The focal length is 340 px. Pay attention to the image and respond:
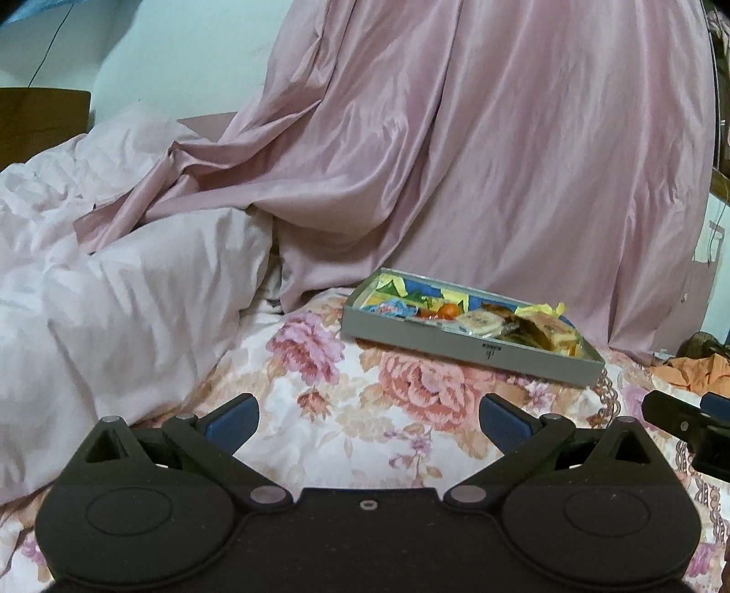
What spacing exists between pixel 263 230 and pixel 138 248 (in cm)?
20.4

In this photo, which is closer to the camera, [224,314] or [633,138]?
[224,314]

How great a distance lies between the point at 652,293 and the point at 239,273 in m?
0.863

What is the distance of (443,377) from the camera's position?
410 mm

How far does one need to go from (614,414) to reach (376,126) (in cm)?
61.1

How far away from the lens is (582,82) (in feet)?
1.546

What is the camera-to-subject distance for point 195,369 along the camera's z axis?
0.322 metres

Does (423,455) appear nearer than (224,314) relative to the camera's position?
Yes

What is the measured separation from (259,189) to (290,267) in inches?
5.37

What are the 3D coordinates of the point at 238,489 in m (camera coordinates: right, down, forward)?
(-0.026, 0.036, 0.059)

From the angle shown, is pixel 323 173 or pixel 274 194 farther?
pixel 323 173

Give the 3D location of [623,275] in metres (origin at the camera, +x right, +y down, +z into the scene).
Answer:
(0.624, -0.095, 0.660)

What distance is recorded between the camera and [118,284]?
0.236 meters

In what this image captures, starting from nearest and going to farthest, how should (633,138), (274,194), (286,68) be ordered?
(274,194) → (286,68) → (633,138)

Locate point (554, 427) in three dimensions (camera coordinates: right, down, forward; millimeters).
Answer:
(53, 33, 84)

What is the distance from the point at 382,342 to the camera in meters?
0.406

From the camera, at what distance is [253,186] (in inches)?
16.66

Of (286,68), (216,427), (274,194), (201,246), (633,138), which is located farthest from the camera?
(633,138)

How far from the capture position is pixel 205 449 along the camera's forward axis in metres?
0.073

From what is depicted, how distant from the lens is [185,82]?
0.705 meters

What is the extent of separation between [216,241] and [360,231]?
0.251m

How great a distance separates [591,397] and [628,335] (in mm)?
457

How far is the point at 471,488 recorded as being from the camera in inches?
2.39
